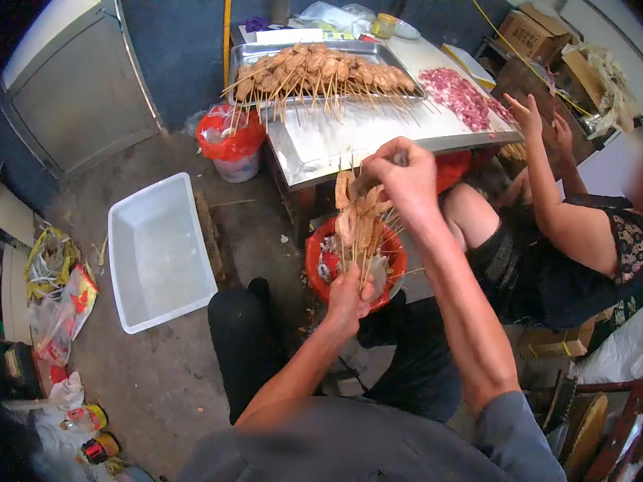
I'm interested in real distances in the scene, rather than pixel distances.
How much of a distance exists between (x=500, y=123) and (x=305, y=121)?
0.659m

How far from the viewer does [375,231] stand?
0.429m

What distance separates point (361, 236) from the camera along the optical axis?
43.9 cm

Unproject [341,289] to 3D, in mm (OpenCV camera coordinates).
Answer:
(33, 80, 398)

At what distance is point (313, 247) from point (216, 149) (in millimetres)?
450

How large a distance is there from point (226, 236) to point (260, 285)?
0.828 feet

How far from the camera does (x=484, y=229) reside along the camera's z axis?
578mm

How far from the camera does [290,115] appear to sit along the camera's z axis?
18.54 inches

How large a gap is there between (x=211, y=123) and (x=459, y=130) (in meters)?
0.816

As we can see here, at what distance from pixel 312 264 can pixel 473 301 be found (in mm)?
437

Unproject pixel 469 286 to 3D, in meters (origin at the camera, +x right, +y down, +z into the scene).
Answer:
(0.166, 0.051, 0.239)

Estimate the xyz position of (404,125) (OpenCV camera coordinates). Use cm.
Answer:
(18.6, -26.7, 50.0)

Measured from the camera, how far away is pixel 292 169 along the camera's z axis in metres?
0.427

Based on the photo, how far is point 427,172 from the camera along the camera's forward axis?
0.264m

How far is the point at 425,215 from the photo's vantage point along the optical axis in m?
0.253

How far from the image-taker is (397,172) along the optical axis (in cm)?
26.0

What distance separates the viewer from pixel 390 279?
2.083 ft
